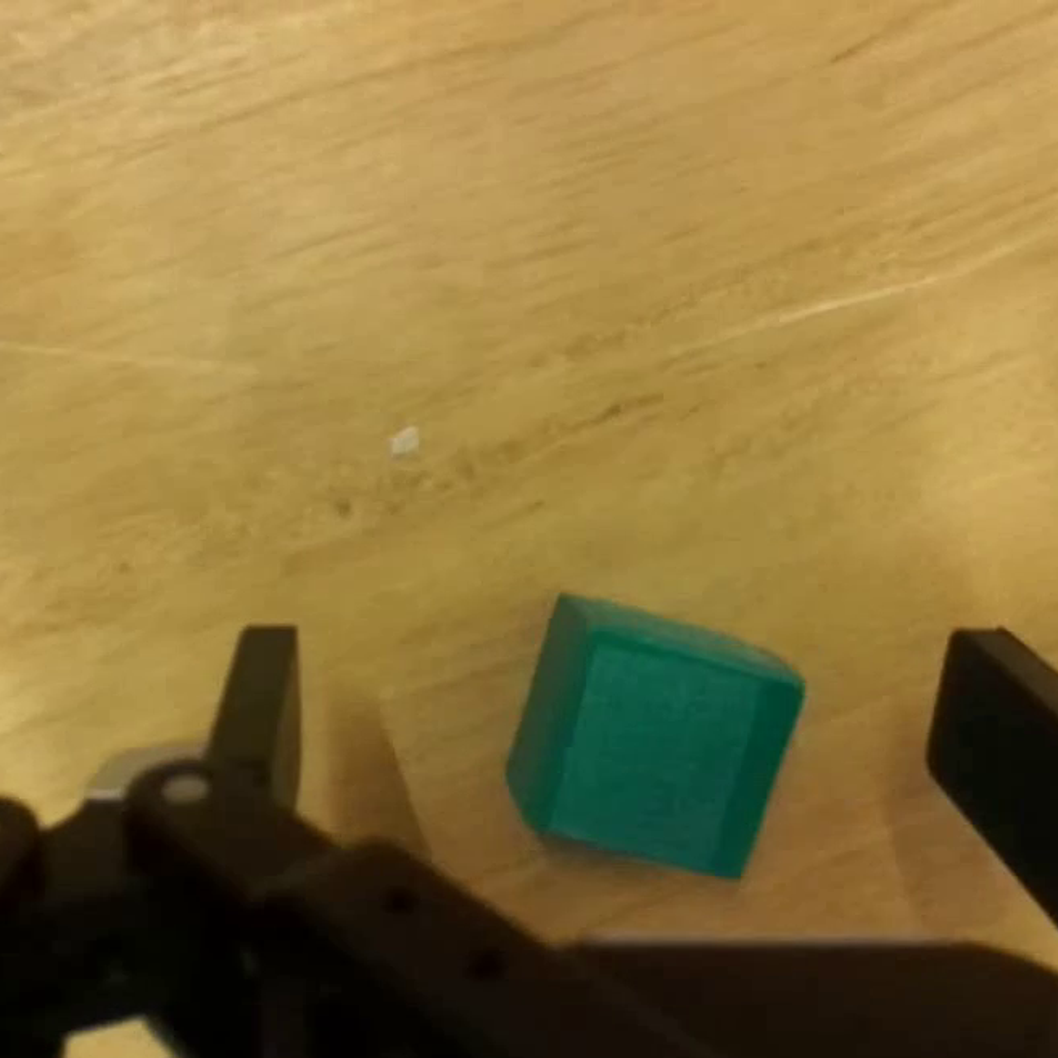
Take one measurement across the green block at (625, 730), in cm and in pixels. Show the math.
Real span ≈ 3.9 cm
Edges: (528, 702), (775, 775)
Apparent span = √((775 − 528)² + (775 − 702)²) = 258 px
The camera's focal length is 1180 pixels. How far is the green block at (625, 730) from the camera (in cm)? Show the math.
Distance = focal length × real span ÷ apparent span = 1180 × 3.9 ÷ 258 = 17.8 cm
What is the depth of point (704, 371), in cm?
19.2
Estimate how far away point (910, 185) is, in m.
0.191
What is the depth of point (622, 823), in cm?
17.7
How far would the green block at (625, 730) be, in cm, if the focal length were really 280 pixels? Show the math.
Distance = focal length × real span ÷ apparent span = 280 × 3.9 ÷ 258 = 4.2 cm
